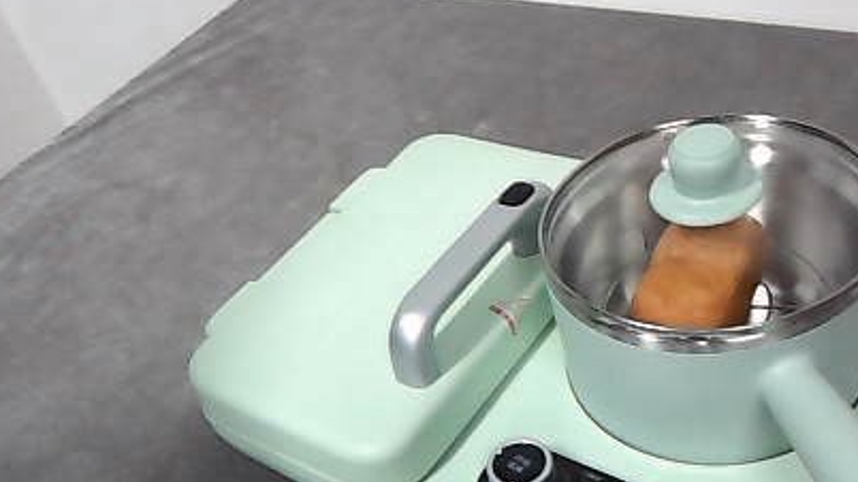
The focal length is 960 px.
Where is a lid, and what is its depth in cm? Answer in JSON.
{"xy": [295, 382], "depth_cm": 53.1}
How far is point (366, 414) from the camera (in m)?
0.502
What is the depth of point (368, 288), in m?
0.567
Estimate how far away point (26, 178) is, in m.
0.940
